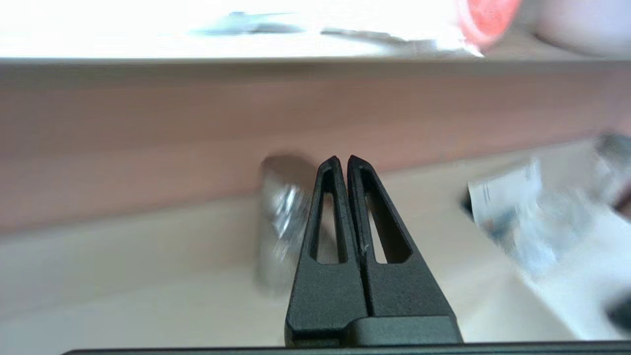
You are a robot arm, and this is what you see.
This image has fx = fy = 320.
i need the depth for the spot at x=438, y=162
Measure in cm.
46.4
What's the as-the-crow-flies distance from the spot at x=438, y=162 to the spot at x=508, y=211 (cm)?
15.4
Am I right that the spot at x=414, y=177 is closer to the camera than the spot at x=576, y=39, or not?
No
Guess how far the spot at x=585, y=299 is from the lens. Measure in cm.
44.4
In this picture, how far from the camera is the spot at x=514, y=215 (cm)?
50.9
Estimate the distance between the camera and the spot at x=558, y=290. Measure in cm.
45.2
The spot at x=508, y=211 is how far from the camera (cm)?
50.6
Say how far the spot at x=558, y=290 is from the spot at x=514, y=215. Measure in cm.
11.9
